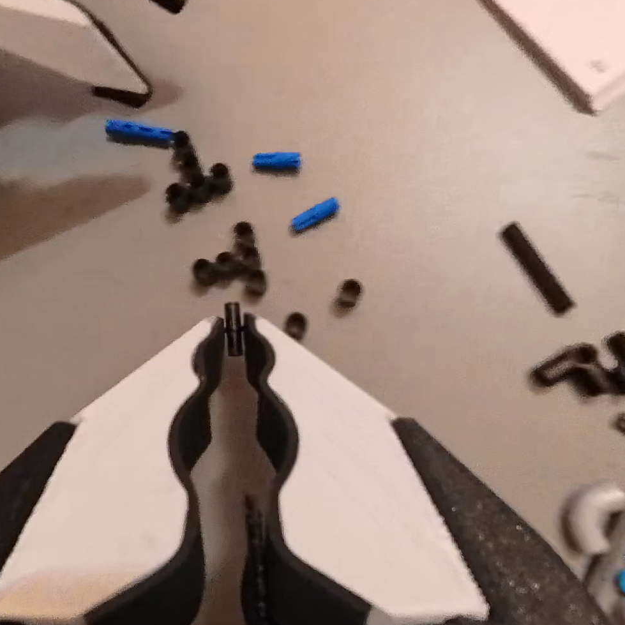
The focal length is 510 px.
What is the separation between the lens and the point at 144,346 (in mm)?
171

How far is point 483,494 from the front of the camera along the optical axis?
0.08 metres

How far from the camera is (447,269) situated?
0.17 m

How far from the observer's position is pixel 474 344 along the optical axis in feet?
0.55

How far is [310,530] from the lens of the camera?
0.234 feet

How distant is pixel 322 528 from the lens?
7.2 centimetres

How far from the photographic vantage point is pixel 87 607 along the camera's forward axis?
56 millimetres

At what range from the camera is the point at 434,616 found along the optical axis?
0.203 feet

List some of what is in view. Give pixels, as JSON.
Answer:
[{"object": "short black plastic pin", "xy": [233, 326]}]
